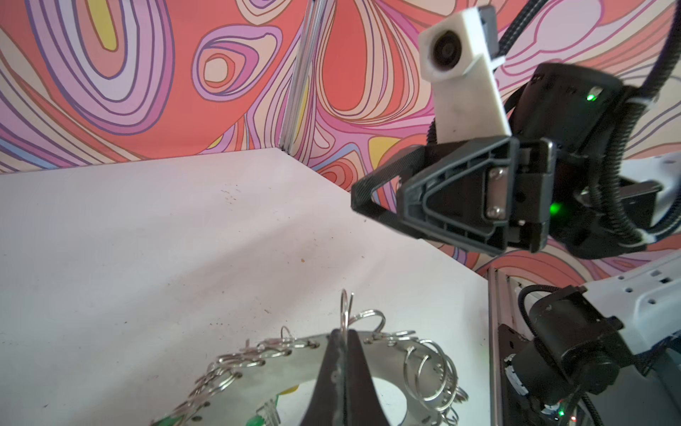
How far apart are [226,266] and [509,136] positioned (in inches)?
14.04

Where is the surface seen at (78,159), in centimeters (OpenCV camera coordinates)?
(-48.1, -8.4, 43.3)

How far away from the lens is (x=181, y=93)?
0.52 metres

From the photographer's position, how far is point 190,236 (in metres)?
0.37

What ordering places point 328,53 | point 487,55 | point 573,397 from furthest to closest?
point 328,53 → point 573,397 → point 487,55

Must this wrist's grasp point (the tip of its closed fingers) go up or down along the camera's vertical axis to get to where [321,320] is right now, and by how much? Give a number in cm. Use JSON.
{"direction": "down", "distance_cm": 9.1}

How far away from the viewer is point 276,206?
0.52 meters

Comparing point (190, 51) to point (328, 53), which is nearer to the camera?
point (190, 51)

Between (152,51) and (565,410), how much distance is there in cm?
85.5

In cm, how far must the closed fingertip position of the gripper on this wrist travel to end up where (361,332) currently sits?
2.7

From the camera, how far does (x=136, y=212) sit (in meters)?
0.37

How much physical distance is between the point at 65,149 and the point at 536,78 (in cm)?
67.5

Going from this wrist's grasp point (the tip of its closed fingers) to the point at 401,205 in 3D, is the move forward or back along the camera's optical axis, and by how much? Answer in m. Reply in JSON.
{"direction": "forward", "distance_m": 0.019}

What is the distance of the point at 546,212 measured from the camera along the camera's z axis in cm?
14.2

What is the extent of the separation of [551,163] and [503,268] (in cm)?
59.3

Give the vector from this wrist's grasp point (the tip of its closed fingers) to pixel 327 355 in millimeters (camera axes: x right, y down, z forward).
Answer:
(-4, -6, -17)

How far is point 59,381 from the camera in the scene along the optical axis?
7.81 inches

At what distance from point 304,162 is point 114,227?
578 mm

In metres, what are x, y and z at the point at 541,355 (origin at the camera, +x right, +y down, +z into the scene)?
(0.262, 0.180, 0.314)

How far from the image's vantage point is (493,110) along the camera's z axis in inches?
5.68

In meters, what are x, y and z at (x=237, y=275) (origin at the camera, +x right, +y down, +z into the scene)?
(-0.151, 0.088, 0.341)

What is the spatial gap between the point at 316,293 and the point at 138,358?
0.677 feet

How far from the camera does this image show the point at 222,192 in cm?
49.1

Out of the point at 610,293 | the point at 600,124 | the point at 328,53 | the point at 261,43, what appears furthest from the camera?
the point at 328,53

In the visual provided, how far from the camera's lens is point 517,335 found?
428mm

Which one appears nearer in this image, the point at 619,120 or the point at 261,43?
the point at 619,120
